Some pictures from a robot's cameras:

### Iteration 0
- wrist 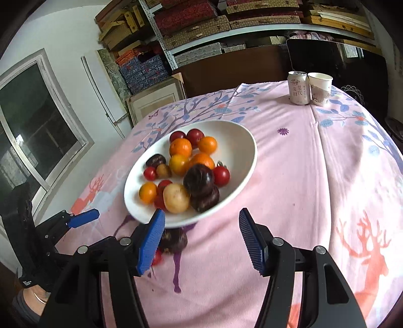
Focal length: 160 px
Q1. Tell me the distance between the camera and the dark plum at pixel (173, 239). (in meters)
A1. 0.184


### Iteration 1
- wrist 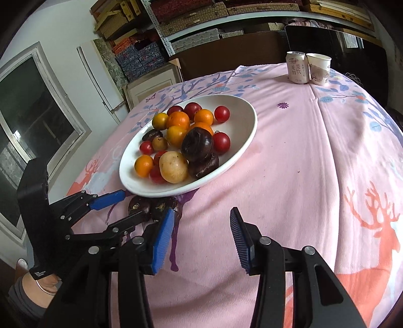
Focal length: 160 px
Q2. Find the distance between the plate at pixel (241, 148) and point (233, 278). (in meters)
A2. 0.138

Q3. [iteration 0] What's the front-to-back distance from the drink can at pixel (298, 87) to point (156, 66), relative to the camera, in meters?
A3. 0.848

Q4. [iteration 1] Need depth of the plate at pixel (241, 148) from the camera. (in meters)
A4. 0.173

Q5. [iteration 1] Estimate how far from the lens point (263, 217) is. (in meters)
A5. 0.151

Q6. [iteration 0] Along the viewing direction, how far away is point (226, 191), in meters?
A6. 0.218

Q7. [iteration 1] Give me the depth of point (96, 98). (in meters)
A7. 1.080

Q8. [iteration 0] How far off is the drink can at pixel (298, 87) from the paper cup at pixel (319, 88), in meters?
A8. 0.063

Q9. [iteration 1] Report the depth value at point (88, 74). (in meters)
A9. 0.927

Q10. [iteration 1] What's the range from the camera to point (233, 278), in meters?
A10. 0.117

